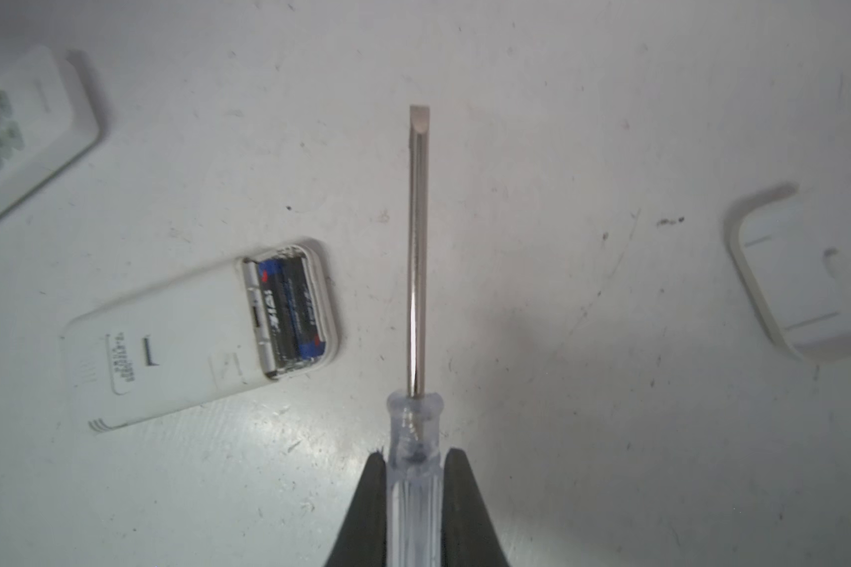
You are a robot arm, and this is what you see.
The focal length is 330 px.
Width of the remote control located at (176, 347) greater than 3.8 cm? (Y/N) Y
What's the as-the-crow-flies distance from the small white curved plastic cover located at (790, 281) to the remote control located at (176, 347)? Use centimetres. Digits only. 24.1
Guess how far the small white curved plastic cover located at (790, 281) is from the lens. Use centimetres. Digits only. 11.7
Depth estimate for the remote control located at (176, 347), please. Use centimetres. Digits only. 14.6
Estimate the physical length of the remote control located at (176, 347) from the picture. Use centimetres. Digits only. 12.9
